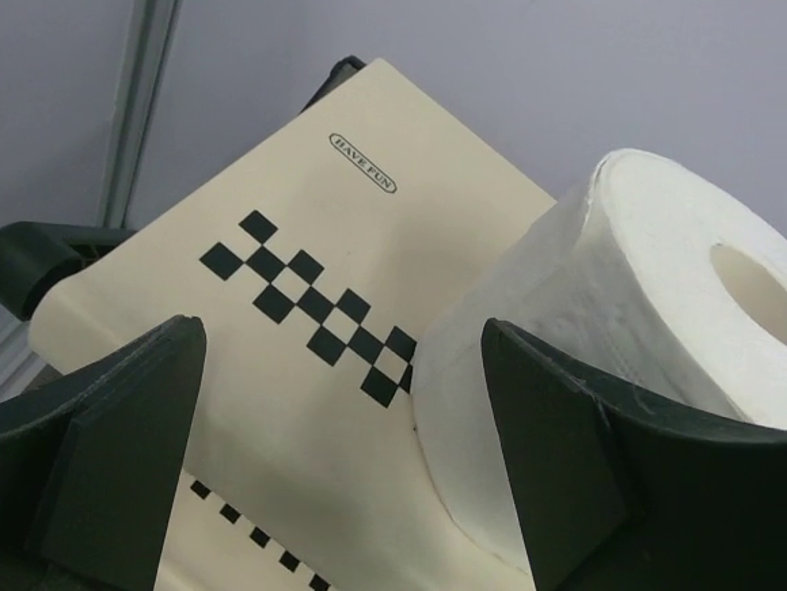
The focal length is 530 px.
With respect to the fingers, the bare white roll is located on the right.
